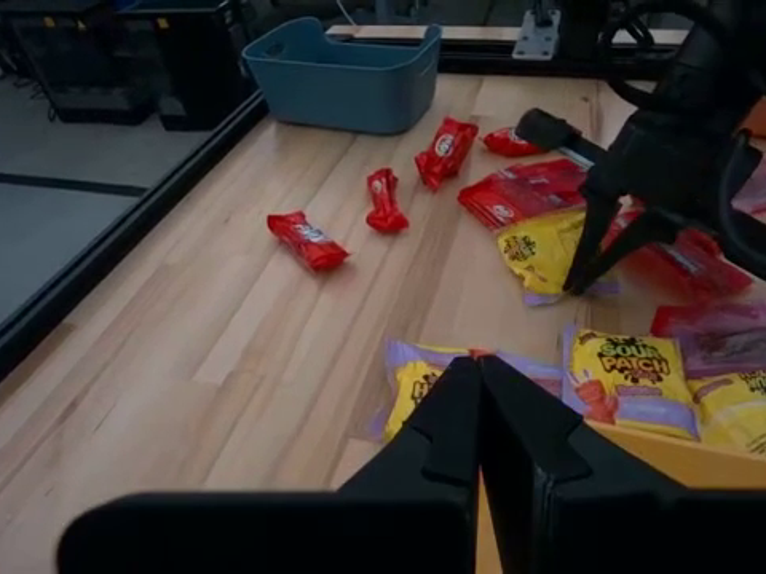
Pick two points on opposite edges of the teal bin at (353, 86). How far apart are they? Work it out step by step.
Physical span ≈ 20.1 cm
Opposite edges: (250, 69), (435, 81)
Span in pixels = √((435 - 250)² + (81 - 69)²) = 185 px
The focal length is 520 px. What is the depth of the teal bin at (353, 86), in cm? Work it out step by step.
Depth = focal length · physical span / span in pixels = 520 · 20.1 / 185 = 56.5 cm
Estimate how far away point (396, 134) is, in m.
0.566
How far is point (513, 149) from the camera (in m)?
0.512
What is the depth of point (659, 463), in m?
0.240
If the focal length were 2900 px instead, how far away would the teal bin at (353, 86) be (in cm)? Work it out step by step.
Depth = focal length · physical span / span in pixels = 2900 · 20.1 / 185 = 315.1 cm
